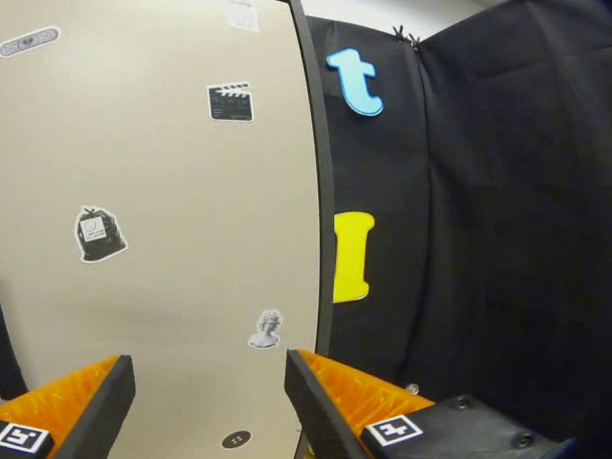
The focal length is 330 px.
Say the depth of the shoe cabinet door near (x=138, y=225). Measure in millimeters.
Roughly 248 mm.

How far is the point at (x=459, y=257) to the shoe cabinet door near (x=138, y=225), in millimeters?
~1128 mm

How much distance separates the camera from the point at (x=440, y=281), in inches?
I'd say 46 in.

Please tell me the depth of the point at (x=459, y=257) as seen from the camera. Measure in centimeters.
It's roughly 112 cm from the lens.

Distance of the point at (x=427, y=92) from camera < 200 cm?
Yes.

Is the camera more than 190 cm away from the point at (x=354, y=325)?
No.

